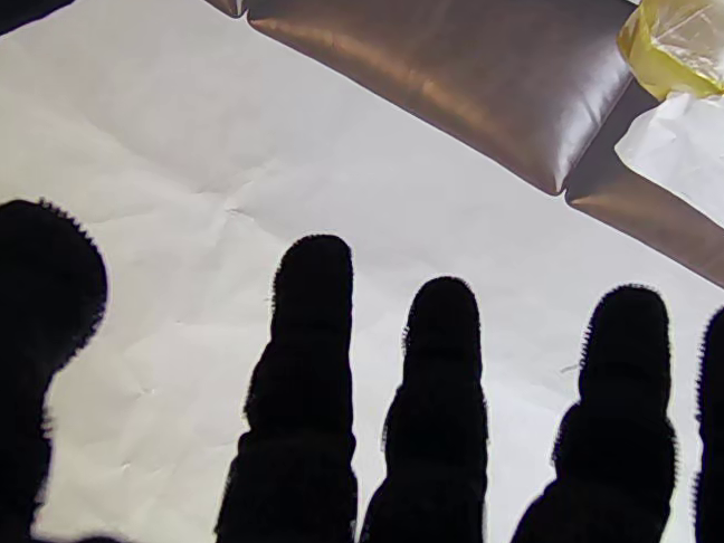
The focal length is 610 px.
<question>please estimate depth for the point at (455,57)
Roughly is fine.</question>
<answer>About 604 mm.</answer>
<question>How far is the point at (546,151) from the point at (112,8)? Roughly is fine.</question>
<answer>About 498 mm.</answer>
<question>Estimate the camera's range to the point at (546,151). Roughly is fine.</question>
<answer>About 604 mm.</answer>
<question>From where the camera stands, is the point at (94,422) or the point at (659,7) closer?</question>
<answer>The point at (659,7).</answer>
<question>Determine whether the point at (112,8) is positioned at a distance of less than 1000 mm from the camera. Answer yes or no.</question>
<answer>Yes.</answer>
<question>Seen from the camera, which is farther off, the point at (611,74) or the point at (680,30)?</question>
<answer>The point at (611,74).</answer>
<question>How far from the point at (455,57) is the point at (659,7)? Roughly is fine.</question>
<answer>About 377 mm.</answer>
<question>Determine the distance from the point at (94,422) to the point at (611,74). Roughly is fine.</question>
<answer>About 745 mm.</answer>
